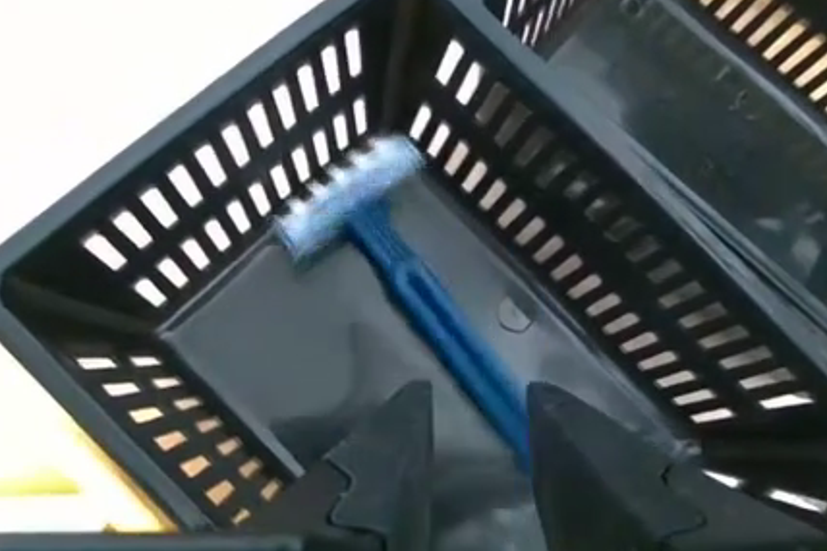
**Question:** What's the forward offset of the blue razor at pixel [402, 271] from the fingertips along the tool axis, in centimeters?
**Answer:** 6.1 cm.

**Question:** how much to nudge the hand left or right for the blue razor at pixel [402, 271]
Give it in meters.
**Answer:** Left 0.016 m.

